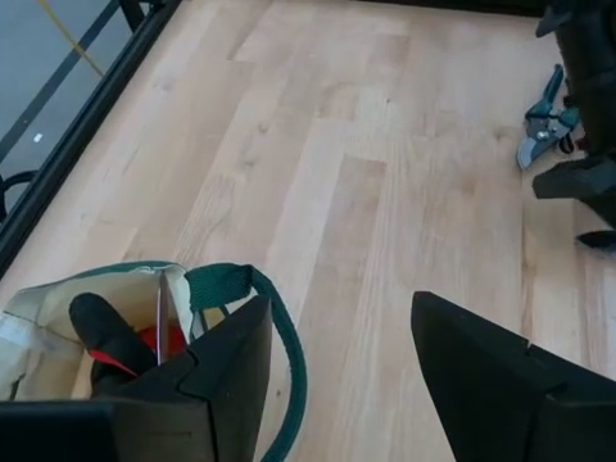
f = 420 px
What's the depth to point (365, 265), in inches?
I'd estimate 15.6 inches.
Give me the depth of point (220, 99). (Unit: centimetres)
Estimated at 51.9 centimetres.
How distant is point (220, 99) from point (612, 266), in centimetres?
approx 45.7 centimetres
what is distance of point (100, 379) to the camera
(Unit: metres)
About 0.259 metres.
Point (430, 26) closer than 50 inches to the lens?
Yes.
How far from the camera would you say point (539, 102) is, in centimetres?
Estimated at 47.1 centimetres.
